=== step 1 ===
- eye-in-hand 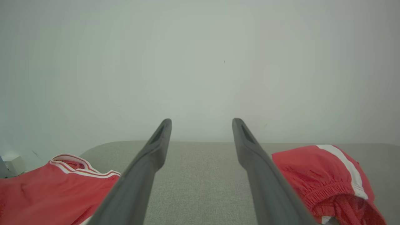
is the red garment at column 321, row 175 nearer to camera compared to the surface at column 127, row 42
Yes.
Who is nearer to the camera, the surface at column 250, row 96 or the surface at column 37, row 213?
surface at column 37, row 213
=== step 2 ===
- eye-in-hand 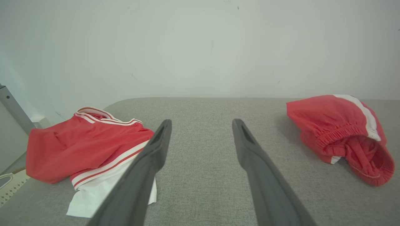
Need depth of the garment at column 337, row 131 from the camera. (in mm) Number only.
230
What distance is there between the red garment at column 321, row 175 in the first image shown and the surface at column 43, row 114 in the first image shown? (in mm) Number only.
950
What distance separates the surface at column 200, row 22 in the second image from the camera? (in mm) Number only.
506
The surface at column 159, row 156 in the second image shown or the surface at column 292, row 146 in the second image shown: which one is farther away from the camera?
surface at column 292, row 146 in the second image shown
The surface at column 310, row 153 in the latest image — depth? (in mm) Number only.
268
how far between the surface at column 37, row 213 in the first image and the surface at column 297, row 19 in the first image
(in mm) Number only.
792
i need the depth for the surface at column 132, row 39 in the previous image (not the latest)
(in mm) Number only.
526
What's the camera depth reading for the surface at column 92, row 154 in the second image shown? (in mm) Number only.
246
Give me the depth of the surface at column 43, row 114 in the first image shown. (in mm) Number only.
619
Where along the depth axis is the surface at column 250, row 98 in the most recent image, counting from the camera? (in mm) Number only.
467
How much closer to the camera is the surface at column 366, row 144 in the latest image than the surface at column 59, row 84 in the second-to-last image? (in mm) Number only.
347
